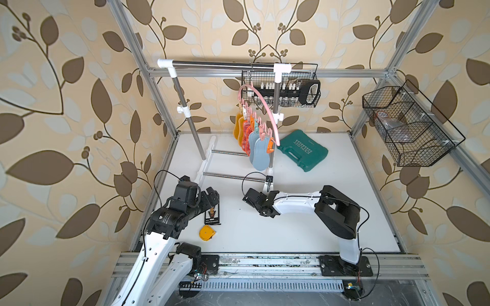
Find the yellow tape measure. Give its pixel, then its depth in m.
(206, 233), 0.824 m
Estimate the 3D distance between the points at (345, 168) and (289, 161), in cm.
31.1
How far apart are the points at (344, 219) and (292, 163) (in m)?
0.590
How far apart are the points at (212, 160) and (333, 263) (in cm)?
76.3
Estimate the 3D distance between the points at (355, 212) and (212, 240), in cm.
59.8
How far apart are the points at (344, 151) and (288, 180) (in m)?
0.407
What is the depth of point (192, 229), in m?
0.840
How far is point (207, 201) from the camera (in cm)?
65.2
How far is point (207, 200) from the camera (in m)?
0.653
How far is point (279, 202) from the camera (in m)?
0.629
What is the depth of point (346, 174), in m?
1.034
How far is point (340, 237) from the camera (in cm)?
52.4
